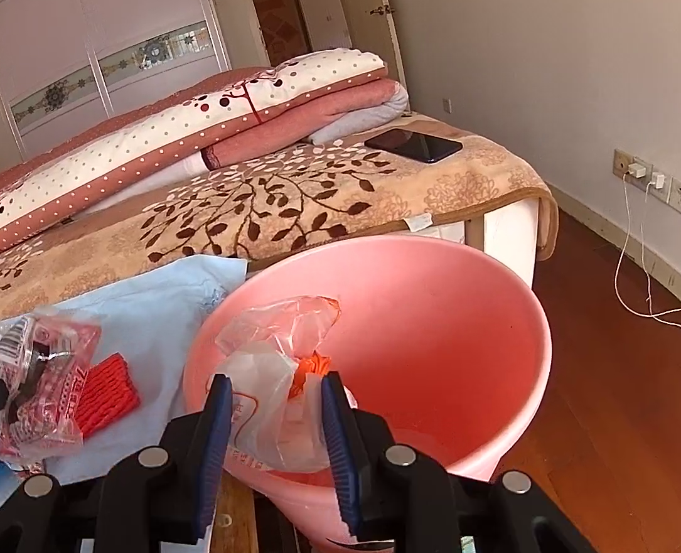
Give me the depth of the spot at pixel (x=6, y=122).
190.8 cm.
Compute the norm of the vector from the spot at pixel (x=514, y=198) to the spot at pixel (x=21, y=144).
318.6 cm.
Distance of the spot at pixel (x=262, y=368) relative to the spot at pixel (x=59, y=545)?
8.7 cm.
